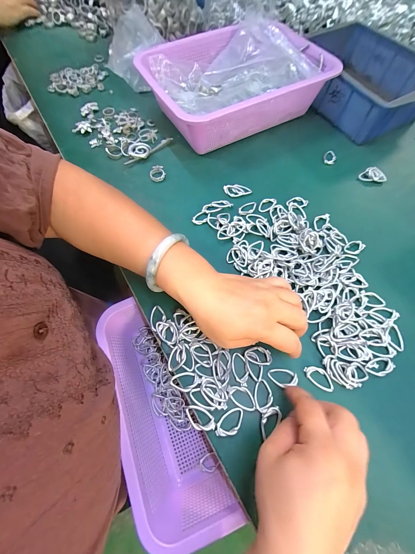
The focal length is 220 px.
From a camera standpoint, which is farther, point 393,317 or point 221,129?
point 221,129

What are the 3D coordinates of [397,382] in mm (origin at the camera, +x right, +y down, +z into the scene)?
(206, 115, 241)

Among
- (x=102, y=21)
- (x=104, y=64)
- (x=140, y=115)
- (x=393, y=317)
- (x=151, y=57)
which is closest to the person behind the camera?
(x=393, y=317)

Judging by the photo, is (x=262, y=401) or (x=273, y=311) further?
(x=262, y=401)

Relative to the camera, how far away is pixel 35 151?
21.8cm

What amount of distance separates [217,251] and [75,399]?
0.737ft

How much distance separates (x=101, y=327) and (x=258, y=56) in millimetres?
517

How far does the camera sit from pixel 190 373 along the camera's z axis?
0.808ft

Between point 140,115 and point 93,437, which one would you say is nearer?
point 93,437

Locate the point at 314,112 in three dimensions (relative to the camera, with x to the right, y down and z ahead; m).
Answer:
(0.210, -0.323, 0.434)

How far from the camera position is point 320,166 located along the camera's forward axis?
38.1 cm

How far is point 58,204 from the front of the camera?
21.9cm

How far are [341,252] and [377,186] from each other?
0.159m

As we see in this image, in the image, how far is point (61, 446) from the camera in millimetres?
148

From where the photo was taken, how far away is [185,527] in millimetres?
225

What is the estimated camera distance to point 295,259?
11.56 inches

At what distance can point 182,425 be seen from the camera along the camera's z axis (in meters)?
0.306

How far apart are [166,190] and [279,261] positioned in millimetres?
214

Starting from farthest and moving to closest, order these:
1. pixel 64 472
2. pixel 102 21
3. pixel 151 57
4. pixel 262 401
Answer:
pixel 102 21, pixel 151 57, pixel 262 401, pixel 64 472

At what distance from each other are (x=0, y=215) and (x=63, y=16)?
757 mm

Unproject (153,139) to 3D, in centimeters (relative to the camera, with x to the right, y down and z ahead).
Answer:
(-9.7, -24.8, 40.0)

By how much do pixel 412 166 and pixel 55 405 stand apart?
1.945 feet

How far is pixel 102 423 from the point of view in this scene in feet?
0.593
